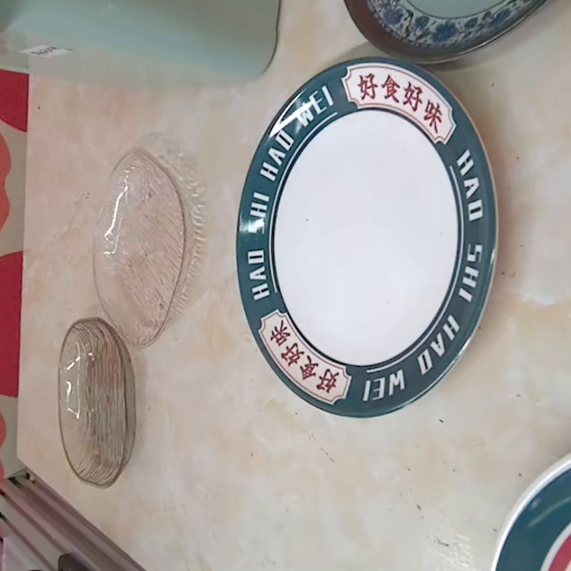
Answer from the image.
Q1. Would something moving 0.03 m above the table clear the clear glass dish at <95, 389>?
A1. Yes.

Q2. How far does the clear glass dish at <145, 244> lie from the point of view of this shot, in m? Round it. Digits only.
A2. 0.51

